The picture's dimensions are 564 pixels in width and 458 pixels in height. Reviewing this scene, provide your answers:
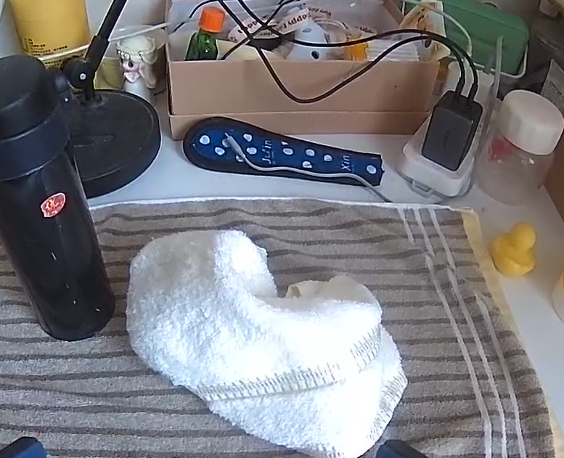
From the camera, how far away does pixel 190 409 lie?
13.97 inches

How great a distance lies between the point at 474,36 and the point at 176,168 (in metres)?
0.39

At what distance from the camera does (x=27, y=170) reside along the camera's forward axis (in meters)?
0.27

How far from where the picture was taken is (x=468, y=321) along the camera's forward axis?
42.3 cm

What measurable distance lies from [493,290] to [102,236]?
1.135ft

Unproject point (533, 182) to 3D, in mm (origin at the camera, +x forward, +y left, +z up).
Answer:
(512, -258, 56)

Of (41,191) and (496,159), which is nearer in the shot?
(41,191)

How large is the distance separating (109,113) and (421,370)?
1.293 feet

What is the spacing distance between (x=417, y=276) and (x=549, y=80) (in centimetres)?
33.1

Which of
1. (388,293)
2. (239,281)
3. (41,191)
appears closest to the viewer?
(41,191)

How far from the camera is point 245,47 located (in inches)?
20.66

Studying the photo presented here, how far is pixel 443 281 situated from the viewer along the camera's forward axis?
444mm

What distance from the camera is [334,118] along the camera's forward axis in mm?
567

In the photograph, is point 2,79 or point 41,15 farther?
point 41,15

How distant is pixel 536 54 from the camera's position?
2.032 feet

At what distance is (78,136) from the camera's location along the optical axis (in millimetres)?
515

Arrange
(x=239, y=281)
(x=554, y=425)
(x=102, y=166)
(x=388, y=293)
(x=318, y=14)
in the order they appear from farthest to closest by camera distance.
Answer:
(x=318, y=14), (x=102, y=166), (x=388, y=293), (x=554, y=425), (x=239, y=281)

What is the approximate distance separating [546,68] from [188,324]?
0.55m

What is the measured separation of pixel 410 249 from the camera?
1.503ft

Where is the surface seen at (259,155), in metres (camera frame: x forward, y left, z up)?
(0.535, 0.021, 0.073)

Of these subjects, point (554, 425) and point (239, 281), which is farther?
point (554, 425)

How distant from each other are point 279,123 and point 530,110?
0.838 ft

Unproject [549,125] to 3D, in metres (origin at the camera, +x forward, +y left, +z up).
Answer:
(0.468, -0.256, 0.107)
